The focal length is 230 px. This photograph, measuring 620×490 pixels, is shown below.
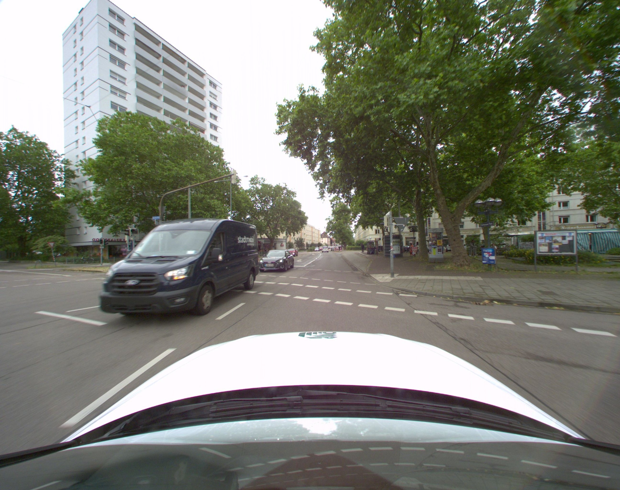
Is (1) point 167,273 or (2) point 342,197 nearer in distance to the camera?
(1) point 167,273

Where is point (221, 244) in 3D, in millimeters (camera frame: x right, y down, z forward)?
(-2769, 18, 6939)

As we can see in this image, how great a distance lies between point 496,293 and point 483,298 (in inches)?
34.9

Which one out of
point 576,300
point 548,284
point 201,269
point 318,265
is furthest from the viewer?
point 318,265

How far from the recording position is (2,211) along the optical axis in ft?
115

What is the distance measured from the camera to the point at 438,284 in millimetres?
9044

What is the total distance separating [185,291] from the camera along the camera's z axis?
477 centimetres

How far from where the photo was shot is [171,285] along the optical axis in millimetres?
4685

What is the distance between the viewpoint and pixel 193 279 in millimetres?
5008

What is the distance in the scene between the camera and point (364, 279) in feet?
39.8

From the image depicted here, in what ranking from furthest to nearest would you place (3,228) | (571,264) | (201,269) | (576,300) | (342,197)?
(3,228)
(342,197)
(571,264)
(576,300)
(201,269)

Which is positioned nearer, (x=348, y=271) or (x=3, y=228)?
(x=348, y=271)

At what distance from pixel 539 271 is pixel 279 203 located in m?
46.4

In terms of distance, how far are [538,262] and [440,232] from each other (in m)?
6.02

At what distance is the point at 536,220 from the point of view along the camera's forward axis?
49473 millimetres

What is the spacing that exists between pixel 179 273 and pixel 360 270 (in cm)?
1351

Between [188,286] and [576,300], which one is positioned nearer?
[188,286]

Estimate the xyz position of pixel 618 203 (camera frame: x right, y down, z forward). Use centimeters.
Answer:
(3790, -497, 2887)

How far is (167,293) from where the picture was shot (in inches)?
181

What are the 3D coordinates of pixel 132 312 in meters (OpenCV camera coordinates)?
(-4.08, 1.52, 5.19)

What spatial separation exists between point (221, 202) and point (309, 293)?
117 feet

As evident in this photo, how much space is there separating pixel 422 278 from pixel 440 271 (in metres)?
3.65

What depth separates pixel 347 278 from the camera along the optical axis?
1237 cm
